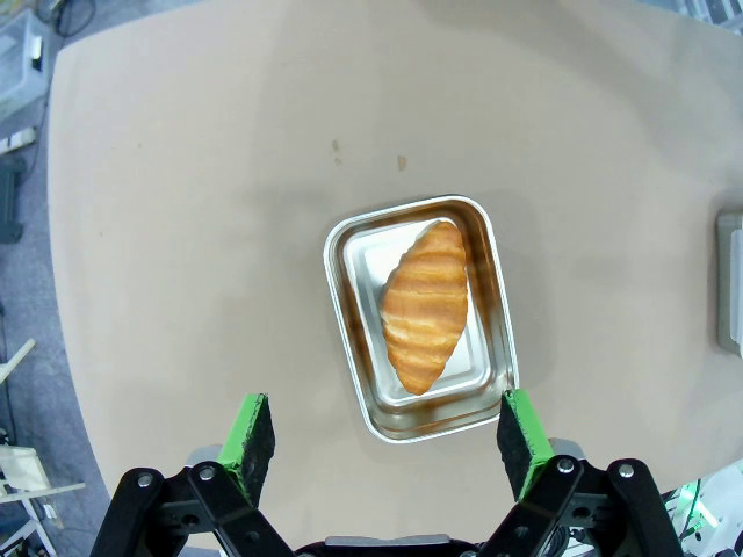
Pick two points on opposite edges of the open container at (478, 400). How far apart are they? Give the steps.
Real size ≈ 20.4 cm
Edges: (398, 206), (450, 433)
Size in pixels = √((450 - 398)² + (433 - 206)²) = 233 px
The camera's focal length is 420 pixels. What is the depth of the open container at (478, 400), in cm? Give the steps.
Depth = focal length × real size / size in pixels = 420 × 20.4 / 233 = 36.8 cm
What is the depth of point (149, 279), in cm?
36.0
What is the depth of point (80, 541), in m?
1.381
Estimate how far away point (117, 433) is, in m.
0.383
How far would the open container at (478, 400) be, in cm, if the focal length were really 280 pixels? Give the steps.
Depth = focal length × real size / size in pixels = 280 × 20.4 / 233 = 24.5 cm
